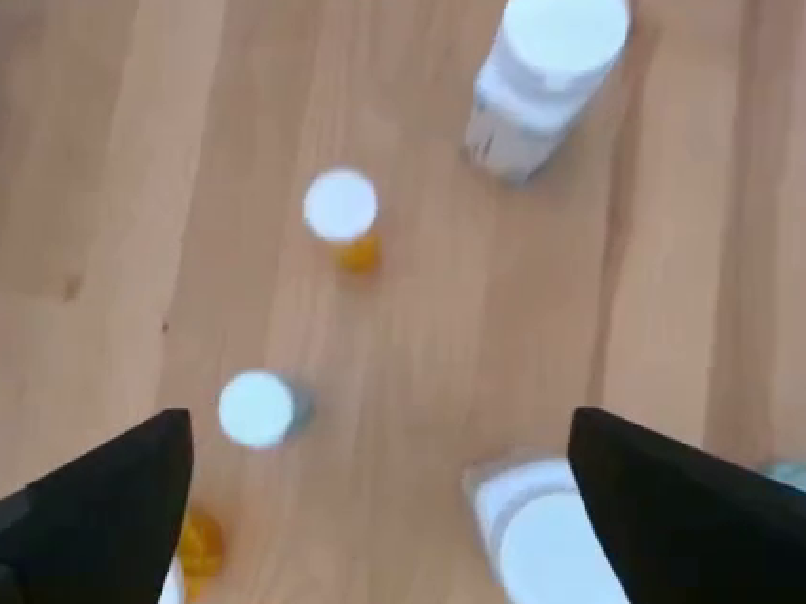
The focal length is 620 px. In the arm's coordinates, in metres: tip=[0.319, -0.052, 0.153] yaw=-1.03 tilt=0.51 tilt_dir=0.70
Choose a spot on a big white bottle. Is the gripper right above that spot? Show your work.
Big white bottle: at (546, 553)
Where the gripper would land: (383, 426)
Error right in the picture ≈ 0.045 m
Error up in the picture ≈ -0.035 m
Picture right, in the arm's axes = (cos(yaw), sin(yaw)) = (cos(-1.03), sin(-1.03)) = (0.515, -0.857)
Picture up, in the arm's axes = (-sin(yaw), cos(yaw)) = (0.857, 0.515)
Move = error right · picture right + error up · picture up = 0.045 · (0.515, -0.857) + (-0.035) · (0.857, 0.515) = (-0.007, -0.057) m
Goal = tip + move = (0.319, -0.052) + (-0.007, -0.057) = (0.312, -0.109) m
Distance to move = √((-0.007)² + (-0.057)²) = 0.057 m
Lined up (within 0.02 m)? 0.057 ≥ 0.02, so no
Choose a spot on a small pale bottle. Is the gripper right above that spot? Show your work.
Small pale bottle: at (259, 407)
Where the gripper would land: (383, 426)
Error right in the picture ≈ -0.043 m
Error up in the picture ≈ 0.007 m
Picture right, in the arm's axes = (cos(yaw), sin(yaw)) = (cos(-1.03), sin(-1.03)) = (0.515, -0.857)
Picture up, in the arm's axes = (-sin(yaw), cos(yaw)) = (0.857, 0.515)
Move = error right · picture right + error up · picture up = -0.043 · (0.515, -0.857) + 0.007 · (0.857, 0.515) = (-0.016, 0.040) m
Goal = tip + move = (0.319, -0.052) + (-0.016, 0.040) = (0.303, -0.012) m
Distance to move = √((-0.016)² + 0.040²) = 0.043 m
Lined up (within 0.02 m)? 0.043 ≥ 0.02, so no
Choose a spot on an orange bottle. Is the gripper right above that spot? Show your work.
Orange bottle: at (350, 219)
Where the gripper would land: (383, 426)
Error right in the picture ≈ -0.011 m
Error up in the picture ≈ 0.072 m
Picture right, in the arm's axes = (cos(yaw), sin(yaw)) = (cos(-1.03), sin(-1.03)) = (0.515, -0.857)
Picture up, in the arm's axes = (-sin(yaw), cos(yaw)) = (0.857, 0.515)
Move = error right · picture right + error up · picture up = -0.011 · (0.515, -0.857) + 0.072 · (0.857, 0.515) = (0.056, 0.047) m
Goal = tip + move = (0.319, -0.052) + (0.056, 0.047) = (0.375, -0.005) m
Distance to move = √(0.056² + 0.047²) = 0.073 m
Lined up (within 0.02 m)? 0.073 ≥ 0.02, so no
